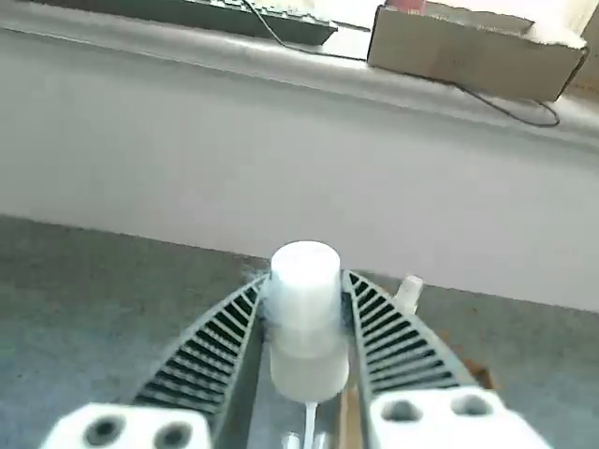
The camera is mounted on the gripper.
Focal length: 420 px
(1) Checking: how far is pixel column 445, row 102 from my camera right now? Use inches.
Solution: ~16.1 in.
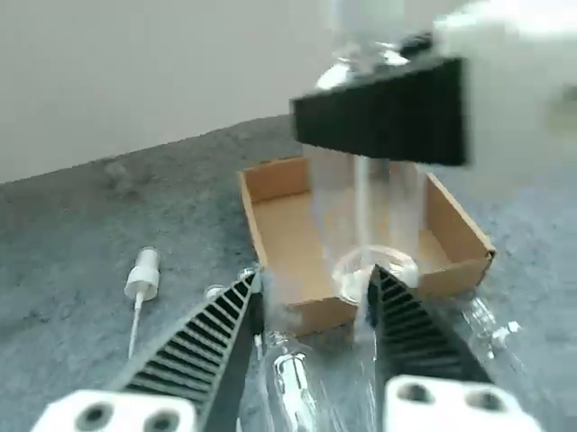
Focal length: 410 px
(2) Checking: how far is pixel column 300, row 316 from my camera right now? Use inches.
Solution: ~10.3 in.
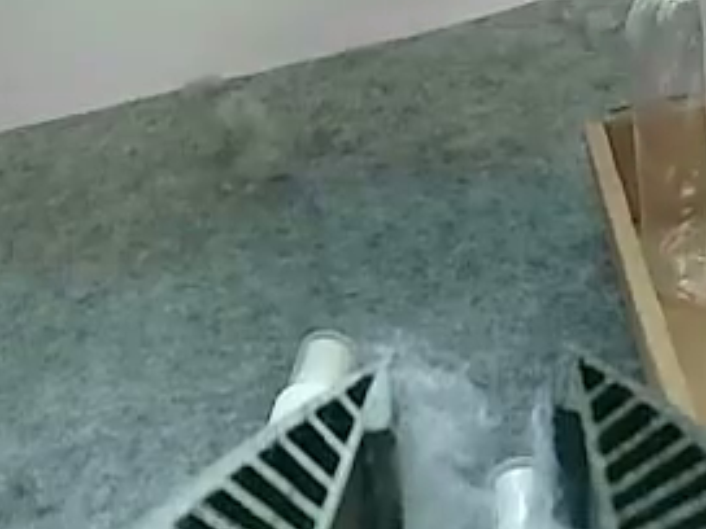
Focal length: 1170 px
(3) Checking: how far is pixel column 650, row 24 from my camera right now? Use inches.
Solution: ~11.1 in.
